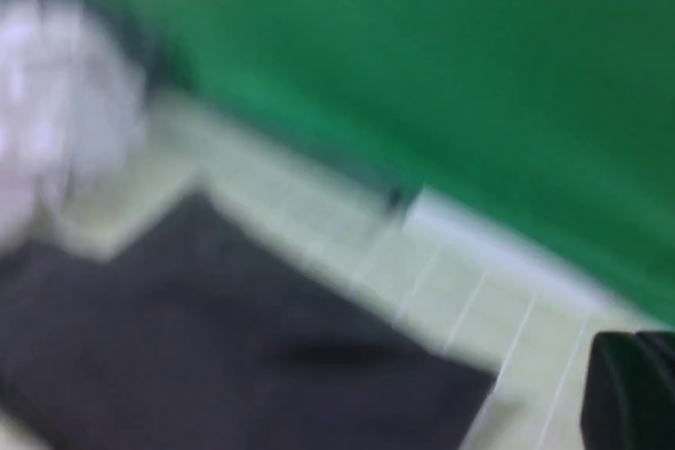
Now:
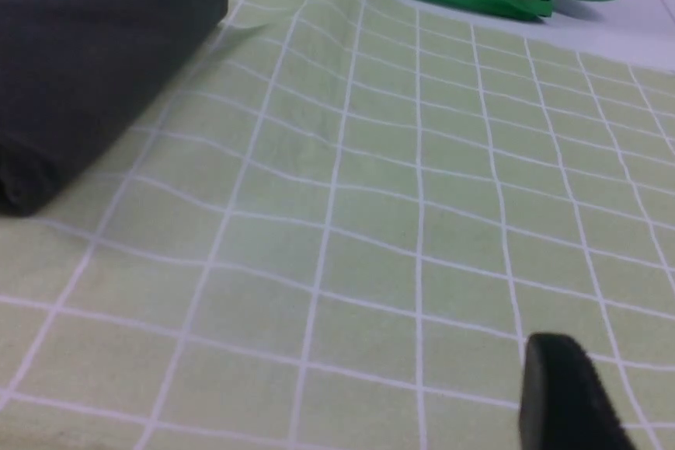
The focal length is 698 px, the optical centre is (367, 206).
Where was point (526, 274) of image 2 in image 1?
out of view
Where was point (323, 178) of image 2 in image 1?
out of view
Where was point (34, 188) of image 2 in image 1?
out of view
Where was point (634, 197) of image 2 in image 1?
out of view
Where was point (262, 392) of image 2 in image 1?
out of view
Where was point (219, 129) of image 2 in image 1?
out of view
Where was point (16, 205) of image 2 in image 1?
out of view
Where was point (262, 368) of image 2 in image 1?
out of view
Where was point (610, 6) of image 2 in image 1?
out of view
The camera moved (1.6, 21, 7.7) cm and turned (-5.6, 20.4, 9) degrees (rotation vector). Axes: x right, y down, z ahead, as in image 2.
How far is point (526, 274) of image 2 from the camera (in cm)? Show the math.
Match in image 1: out of view, so can't triangulate
Depth ≈ 35.1 cm
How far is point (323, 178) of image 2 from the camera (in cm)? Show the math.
Match in image 1: out of view, so can't triangulate
Depth ≈ 37.1 cm
